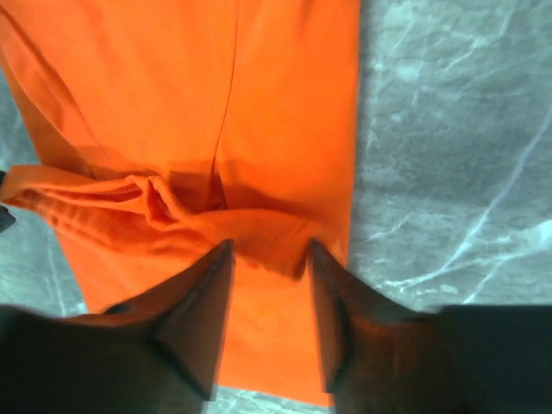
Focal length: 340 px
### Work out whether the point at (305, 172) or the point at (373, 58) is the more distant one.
The point at (305, 172)

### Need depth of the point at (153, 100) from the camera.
Approx. 17.4 cm

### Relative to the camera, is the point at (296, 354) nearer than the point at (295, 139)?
Nope

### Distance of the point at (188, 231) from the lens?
Approx. 18.7 cm

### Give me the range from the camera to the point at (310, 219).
Approx. 17.5 cm

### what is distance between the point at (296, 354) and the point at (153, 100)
Approx. 17.7 cm

